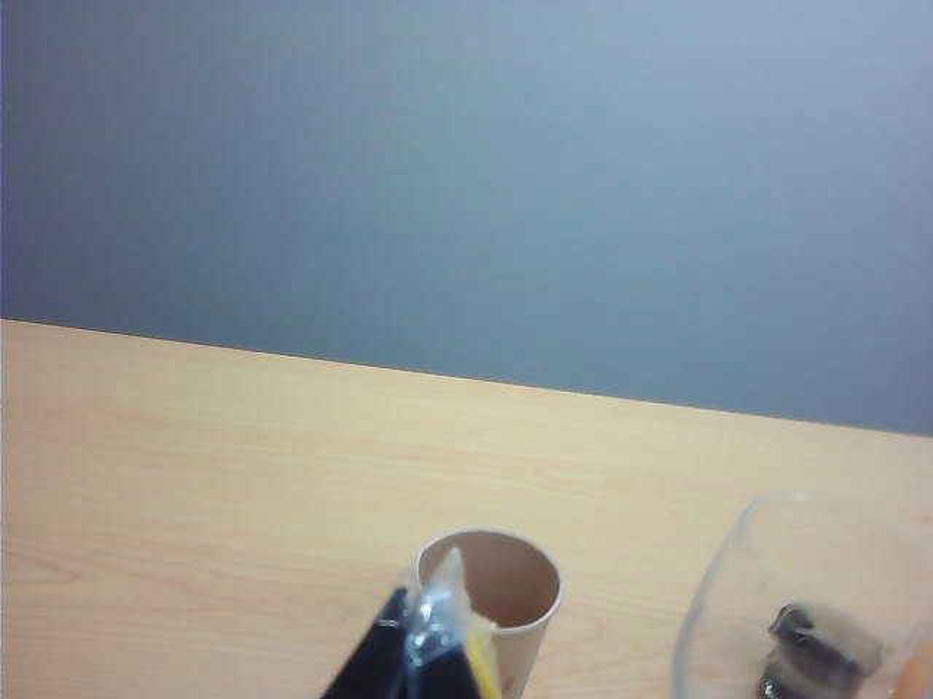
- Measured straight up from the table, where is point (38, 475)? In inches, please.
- It's 0.0 inches up.
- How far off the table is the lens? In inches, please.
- It's 12.5 inches up.
